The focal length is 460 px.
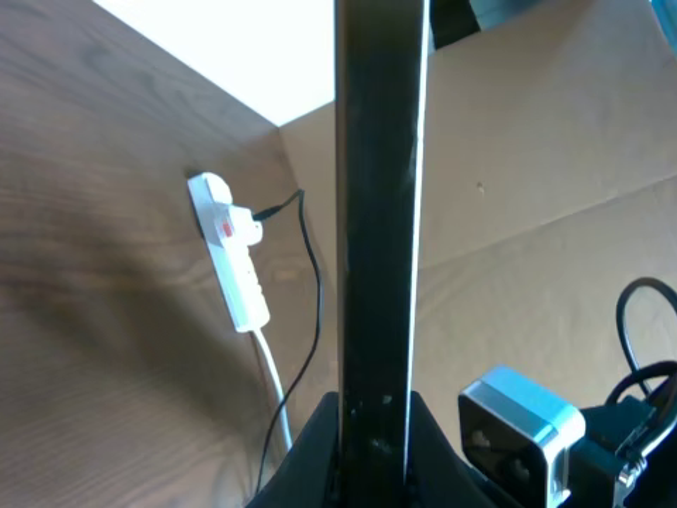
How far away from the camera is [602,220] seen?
0.837 metres

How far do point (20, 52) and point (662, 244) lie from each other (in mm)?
973

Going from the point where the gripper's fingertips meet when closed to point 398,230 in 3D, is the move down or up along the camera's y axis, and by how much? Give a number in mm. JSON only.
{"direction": "up", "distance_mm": 37}

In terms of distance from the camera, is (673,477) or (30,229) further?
(30,229)

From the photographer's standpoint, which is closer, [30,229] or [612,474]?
[612,474]

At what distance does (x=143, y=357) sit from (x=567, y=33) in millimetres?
918

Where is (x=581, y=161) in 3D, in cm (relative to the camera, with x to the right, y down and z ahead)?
(47.0, -17.9, 84.8)

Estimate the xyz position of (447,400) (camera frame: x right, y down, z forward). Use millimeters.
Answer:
(226, 300, 926)

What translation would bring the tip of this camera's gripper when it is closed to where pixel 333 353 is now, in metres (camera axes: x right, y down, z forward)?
(-0.014, 0.152, 0.767)

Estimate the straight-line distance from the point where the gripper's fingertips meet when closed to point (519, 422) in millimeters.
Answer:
88

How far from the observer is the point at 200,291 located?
1.760ft

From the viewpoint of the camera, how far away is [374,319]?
0.066 metres

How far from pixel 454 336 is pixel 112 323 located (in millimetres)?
683

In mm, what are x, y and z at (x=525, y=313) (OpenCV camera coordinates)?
(368, 118, 876)

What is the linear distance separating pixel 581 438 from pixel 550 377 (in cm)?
79.0

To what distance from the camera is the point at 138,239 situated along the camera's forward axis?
1.541 ft

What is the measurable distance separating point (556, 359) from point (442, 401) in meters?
0.242

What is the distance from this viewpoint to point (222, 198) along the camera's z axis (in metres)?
0.598

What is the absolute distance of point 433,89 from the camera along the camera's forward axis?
3.039ft

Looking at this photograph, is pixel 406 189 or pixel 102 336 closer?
pixel 406 189

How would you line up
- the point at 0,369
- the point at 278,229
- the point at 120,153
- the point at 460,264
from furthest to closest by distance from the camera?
the point at 460,264 > the point at 278,229 > the point at 120,153 > the point at 0,369

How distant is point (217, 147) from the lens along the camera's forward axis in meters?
0.712

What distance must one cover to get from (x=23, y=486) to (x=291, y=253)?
1.934 ft

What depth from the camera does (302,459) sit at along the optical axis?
0.217ft

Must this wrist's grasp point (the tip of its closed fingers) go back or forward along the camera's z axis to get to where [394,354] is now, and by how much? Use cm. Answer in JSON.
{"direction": "back", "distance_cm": 2.8}

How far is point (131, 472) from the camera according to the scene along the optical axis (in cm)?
36.4

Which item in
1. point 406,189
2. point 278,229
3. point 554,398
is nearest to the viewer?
point 406,189
